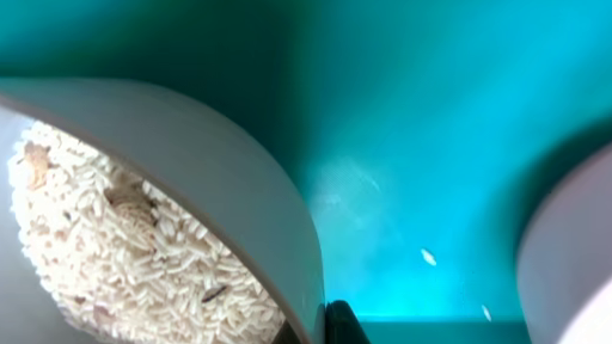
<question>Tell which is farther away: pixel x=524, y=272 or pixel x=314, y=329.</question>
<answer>pixel x=524, y=272</answer>
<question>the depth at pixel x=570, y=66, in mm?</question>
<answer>108</answer>
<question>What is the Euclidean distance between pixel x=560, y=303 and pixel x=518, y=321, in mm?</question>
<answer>67</answer>
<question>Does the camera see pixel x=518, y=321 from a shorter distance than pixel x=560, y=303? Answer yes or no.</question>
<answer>no</answer>
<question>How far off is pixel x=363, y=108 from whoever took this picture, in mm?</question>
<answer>114</answer>
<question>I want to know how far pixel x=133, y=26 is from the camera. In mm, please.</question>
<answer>105</answer>
